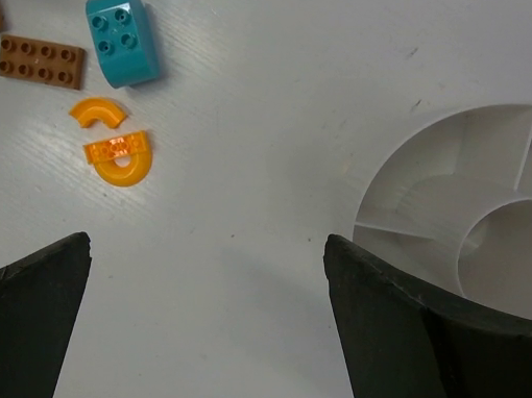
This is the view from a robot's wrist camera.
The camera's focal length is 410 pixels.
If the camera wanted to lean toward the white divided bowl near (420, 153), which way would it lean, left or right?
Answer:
right
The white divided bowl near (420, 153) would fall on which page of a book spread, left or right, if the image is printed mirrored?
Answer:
left
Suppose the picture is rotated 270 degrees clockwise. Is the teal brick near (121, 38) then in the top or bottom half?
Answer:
bottom
